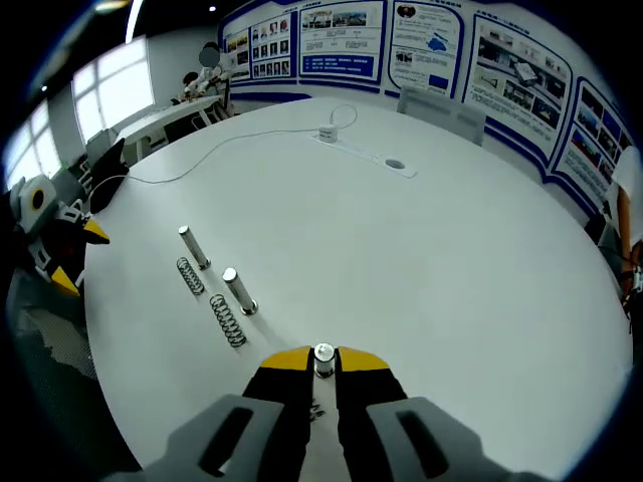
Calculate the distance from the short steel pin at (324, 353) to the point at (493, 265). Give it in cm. 26.5 cm.
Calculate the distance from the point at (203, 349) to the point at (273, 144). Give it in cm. 44.0 cm.
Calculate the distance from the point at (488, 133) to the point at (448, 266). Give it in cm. 198.7 cm.
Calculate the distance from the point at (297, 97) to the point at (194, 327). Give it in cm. 312.5 cm.
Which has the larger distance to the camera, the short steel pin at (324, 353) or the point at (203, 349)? The point at (203, 349).
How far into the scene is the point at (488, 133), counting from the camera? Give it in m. 1.265 m.
